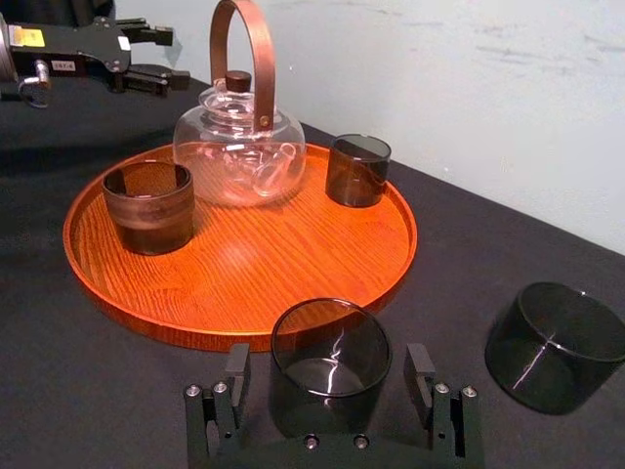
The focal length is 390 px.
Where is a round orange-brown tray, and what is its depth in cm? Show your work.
Pixel: (245, 265)
Endpoints: (74, 273), (414, 219)
Size in pixels = sqrt((414 - 74)^2 + (273 - 219)^2) = 344 px
Physical size: about 30.0 cm
Depth = focal length * physical size / size in pixels = 390 * 30.0 / 344 = 34.0 cm
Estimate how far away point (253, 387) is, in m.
0.242
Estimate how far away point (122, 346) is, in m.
0.258
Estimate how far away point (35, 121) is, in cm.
54.2
